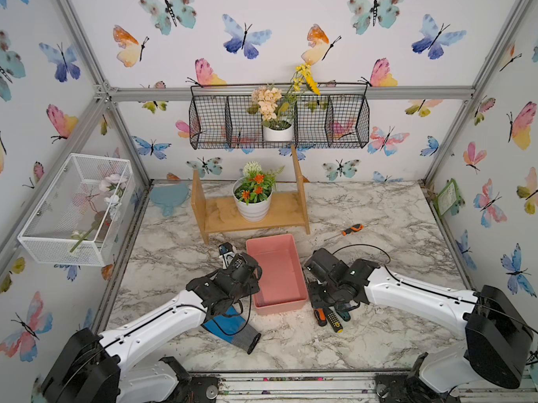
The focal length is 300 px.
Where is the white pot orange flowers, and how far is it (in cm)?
(253, 191), 90.1 cm
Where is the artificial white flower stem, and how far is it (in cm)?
(111, 185), 78.2 cm
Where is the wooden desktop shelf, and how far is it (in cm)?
(216, 214), 103.5 cm
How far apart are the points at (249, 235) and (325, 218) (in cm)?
29.3
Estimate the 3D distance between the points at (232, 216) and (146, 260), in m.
0.322
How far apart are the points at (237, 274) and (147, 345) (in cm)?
22.0
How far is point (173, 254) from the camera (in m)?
1.023
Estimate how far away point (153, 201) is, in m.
1.160
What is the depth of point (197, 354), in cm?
81.8
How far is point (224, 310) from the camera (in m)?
0.616
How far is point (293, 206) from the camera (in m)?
1.058
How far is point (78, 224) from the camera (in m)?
0.720
